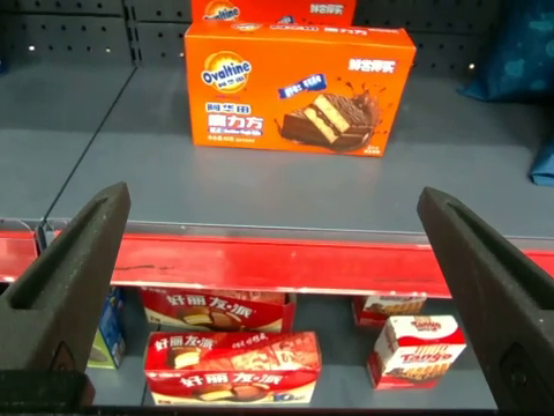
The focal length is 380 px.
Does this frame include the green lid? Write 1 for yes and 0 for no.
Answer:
0
Looking at this photo, what's the depth of the orange box located at <294, 86>? Not visible? Then just say skip.
Answer:
The image puts the orange box located at <294, 86> at a depth of 32.0 centimetres.
What's the camera depth reading for the surface at <1, 192>?
Answer:
The distance from the camera to the surface at <1, 192> is 29.1 centimetres.
